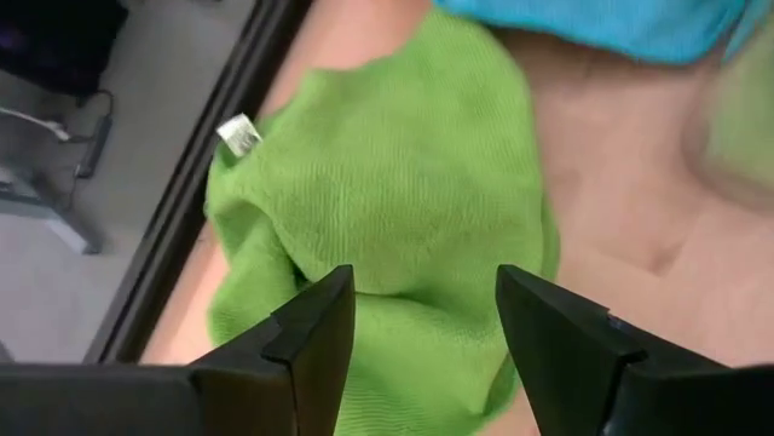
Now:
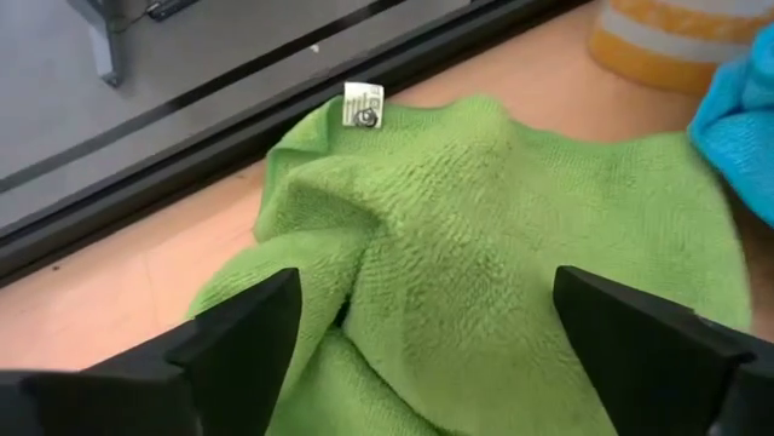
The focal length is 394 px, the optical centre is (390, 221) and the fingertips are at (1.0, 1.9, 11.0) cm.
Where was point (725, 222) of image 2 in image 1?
[489, 43]
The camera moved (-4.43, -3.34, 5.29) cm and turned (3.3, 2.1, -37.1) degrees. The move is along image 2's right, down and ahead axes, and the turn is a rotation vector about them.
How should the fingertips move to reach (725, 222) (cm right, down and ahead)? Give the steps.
Match in image 1: (489, 43)
Lens distortion: small
Without the rotation = (489, 43) rotated by (-3.3, -2.1, 37.1) degrees = (550, 158)
Disparity in x = 550 − 725 = -175 px
Pixels from centre = 550 − 390 = 160 px
Depth = (focal length × move right − pixels from centre × move ahead) / disparity = (394 × (-4.43) − 160 × 5.29) / (-175) = (-1745.42 − 846.4) / (-175) = -2591.82 / (-175) = 14.8 cm
Right of the camera ≈ 12.8 cm
Down from the camera ≈ 0.0 cm
From the fingertips = (right, down, depth) − fingertips = (12.8, 0.0, 14.8) − (1.0, 1.9, 11.0) = (11.8, -1.9, 3.8) cm
Between the fingers? no
